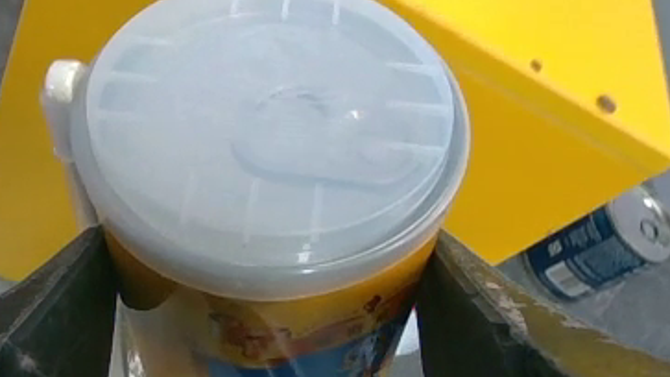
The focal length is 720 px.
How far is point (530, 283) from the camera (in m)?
0.70
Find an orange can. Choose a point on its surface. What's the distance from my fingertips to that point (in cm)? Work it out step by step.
Where the fingertips would meet: pixel (267, 240), depth ≈ 14.9 cm
Orange can: pixel (270, 130), depth ≈ 11.4 cm
Ahead = object depth − fingertip depth = 11.4 − 14.9 = -3.5 cm
Right of the fingertips ≈ 0.1 cm
Down from the fingertips ≈ -2.2 cm
Straight-line distance = √(ahead² + right² + down²) = √((-3.5)² + 0.1² + (-2.2)²) = 4.1 cm
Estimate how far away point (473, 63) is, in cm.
24.9
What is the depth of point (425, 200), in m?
0.11
